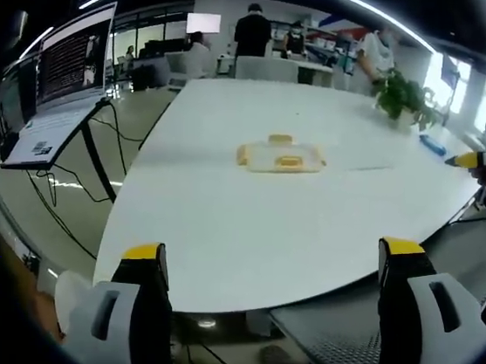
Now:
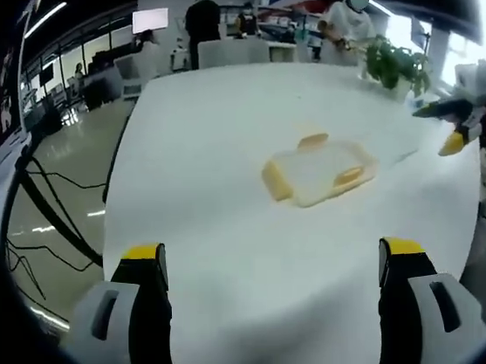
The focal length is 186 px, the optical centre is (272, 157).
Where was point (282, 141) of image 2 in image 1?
[263, 137]
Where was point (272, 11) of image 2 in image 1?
[321, 34]
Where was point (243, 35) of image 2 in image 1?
[288, 52]
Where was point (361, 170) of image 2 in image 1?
[300, 160]
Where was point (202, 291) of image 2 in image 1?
[174, 192]
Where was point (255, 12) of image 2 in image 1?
[304, 32]
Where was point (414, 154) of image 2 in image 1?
[377, 169]
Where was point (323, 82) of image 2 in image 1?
[331, 105]
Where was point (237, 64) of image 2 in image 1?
[268, 80]
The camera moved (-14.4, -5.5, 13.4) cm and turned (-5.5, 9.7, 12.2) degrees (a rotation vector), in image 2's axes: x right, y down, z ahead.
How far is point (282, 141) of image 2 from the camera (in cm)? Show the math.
Same point in image 1: (263, 137)
Lens distortion: small
With the camera's turn undone = (263, 137) rotated by (5.5, -9.7, -12.2) degrees = (225, 124)
Disparity in x = 225 - 282 = -57 px
Pixels from centre = 225 - 272 = -47 px
Depth = (focal length * move right - pixels from centre * move ahead) / disparity = (186 * (-14.4) - (-47) * 13.4) / (-57) = (-2678.4 - (-629.8)) / (-57) = -2048.6 / (-57) = 35.9 cm
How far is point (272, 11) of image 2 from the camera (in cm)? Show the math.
Same point in image 1: (321, 34)
Lens distortion: too large to triangulate
Estimated depth: about 387.8 cm
